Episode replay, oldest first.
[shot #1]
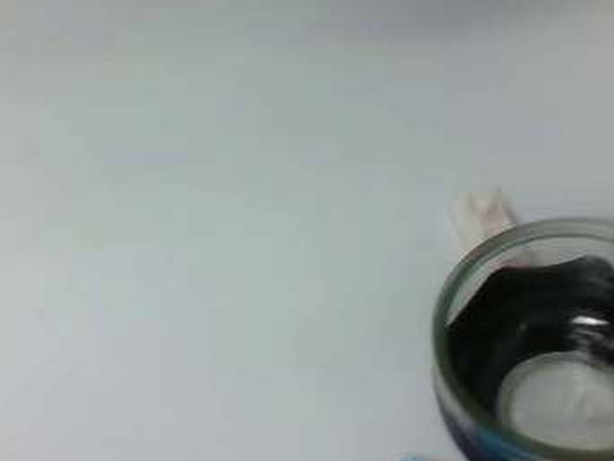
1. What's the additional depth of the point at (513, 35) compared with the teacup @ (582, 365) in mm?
Approx. 86 mm
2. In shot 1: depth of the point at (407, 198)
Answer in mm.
Approx. 385 mm
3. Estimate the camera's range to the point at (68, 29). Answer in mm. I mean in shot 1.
Approx. 462 mm
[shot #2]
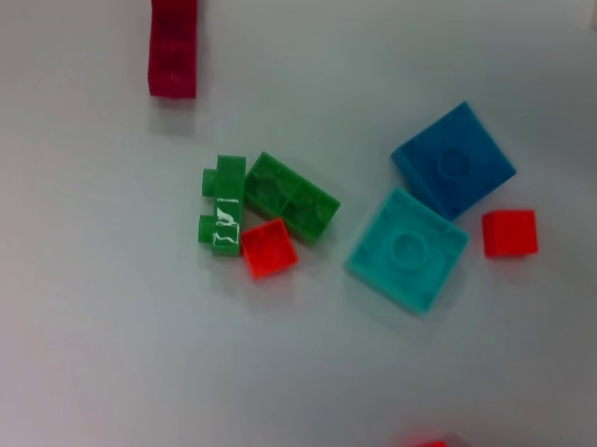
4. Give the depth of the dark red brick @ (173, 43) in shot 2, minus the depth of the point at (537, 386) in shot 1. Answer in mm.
-134 mm
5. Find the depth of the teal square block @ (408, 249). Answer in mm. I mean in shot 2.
Approx. 200 mm
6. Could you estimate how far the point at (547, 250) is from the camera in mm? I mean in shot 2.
Approx. 218 mm
